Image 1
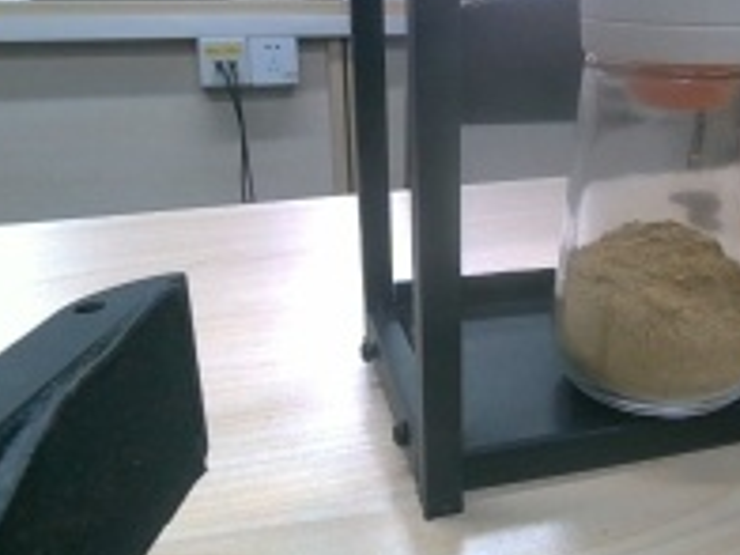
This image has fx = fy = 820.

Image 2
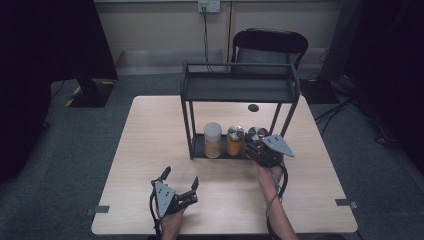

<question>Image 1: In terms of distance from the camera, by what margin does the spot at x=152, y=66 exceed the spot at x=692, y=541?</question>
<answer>134.1 centimeters</answer>
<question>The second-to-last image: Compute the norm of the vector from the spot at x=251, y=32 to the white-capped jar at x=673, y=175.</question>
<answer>143.1 centimeters</answer>
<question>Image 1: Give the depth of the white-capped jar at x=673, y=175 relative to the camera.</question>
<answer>23.5 centimeters</answer>
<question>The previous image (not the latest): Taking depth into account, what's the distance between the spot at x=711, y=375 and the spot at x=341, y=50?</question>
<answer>146.0 centimeters</answer>
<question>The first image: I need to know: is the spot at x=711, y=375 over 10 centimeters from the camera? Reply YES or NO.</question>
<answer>YES</answer>
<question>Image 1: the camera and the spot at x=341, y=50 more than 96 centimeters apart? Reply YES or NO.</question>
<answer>YES</answer>
